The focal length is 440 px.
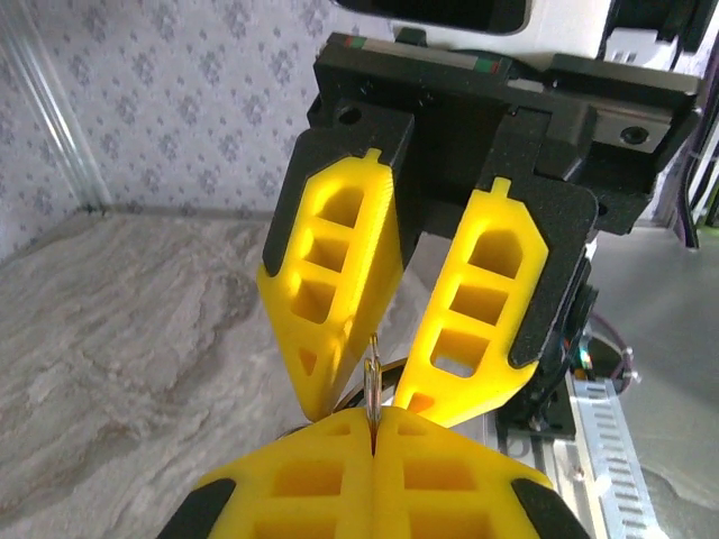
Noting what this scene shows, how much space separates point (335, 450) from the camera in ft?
0.238

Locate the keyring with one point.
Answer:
(372, 376)

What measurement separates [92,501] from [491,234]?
0.431 metres

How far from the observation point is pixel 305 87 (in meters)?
0.670

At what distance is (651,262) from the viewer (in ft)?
1.981

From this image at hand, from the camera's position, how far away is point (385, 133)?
4.30 inches

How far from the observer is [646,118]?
0.103 metres

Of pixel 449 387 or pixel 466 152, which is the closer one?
pixel 449 387

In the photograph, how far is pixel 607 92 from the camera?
4.15 inches

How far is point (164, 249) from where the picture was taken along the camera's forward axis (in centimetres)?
68.1

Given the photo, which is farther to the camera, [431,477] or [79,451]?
[79,451]

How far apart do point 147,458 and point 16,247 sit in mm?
535

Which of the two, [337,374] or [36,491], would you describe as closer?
[337,374]

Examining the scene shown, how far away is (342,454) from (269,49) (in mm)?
690

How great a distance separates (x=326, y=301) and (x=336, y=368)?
1.8 cm

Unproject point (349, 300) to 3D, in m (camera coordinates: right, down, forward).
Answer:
(-0.004, 0.007, 0.103)

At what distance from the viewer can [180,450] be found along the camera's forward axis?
0.407 meters

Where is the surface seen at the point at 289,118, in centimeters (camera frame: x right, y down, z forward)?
(-12.1, -24.3, 70.4)
